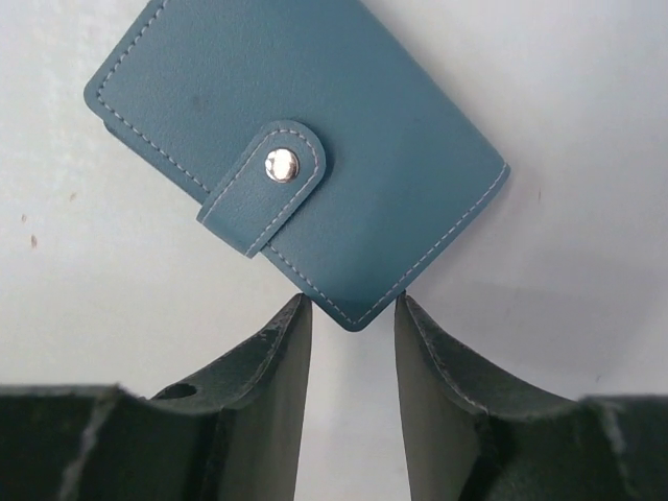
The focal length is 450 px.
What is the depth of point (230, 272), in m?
0.17
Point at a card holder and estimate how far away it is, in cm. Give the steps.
Location: (268, 96)
Opposite edges: (200, 222), (389, 35)
Apparent size = √((389 - 200)² + (222 - 35)²) = 266 px
Real size ≈ 7.5 cm
Distance from the camera = focal length × real size / apparent size = 450 × 7.5 / 266 = 12.7 cm
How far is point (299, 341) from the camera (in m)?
0.11
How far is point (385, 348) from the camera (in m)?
0.19
